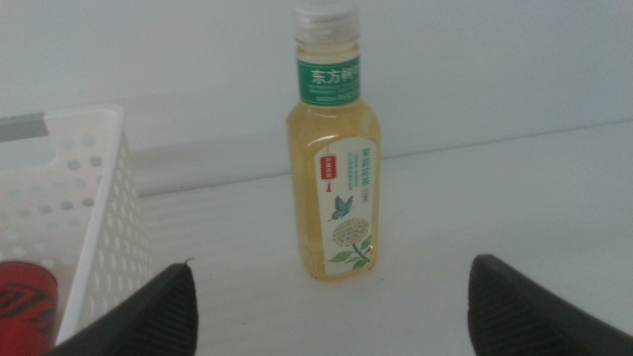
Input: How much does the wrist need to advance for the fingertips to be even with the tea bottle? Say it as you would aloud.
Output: Seventeen centimetres.
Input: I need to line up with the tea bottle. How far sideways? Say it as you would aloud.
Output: One centimetre to the right.
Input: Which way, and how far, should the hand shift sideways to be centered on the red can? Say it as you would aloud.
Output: Twenty centimetres to the left.
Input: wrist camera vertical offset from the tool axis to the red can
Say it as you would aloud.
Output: Eleven centimetres down.
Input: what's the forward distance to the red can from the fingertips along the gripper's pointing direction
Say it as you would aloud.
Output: Sixteen centimetres.
